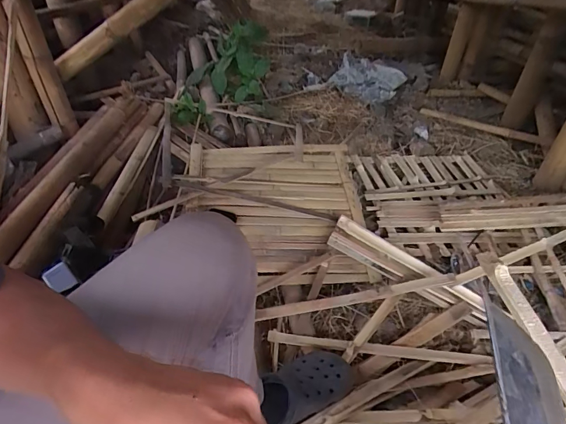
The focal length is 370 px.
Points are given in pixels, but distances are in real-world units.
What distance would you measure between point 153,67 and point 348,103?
0.84 m

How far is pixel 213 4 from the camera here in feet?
5.47

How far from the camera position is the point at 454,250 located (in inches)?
42.78

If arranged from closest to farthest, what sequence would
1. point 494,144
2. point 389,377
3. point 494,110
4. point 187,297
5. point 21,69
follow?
1. point 187,297
2. point 389,377
3. point 21,69
4. point 494,144
5. point 494,110

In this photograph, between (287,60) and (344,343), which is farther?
(287,60)

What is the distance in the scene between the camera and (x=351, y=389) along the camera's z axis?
0.75 metres

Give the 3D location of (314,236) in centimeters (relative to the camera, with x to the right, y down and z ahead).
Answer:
(8.5, 6.7, 101.6)

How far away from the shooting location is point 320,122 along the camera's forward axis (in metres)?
1.63

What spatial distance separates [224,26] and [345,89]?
24.62 inches

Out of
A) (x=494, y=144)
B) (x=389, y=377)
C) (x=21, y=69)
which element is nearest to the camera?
(x=389, y=377)

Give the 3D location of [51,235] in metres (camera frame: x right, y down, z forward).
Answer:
(-0.535, 0.053, 0.864)

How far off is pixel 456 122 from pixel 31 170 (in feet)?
5.75

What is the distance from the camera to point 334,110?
1586 millimetres

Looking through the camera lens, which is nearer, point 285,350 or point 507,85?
point 285,350

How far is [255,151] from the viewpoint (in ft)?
3.79

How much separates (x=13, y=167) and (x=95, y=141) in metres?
0.23

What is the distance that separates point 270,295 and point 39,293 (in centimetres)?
67.0

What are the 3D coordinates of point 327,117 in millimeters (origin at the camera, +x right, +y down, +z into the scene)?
(191, -401, 1596)

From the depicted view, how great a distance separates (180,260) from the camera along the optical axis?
38.3 centimetres

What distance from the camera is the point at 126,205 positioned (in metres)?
0.99

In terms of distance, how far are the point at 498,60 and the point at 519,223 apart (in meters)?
1.40

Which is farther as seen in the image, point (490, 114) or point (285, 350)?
point (490, 114)

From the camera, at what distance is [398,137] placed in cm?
162.0
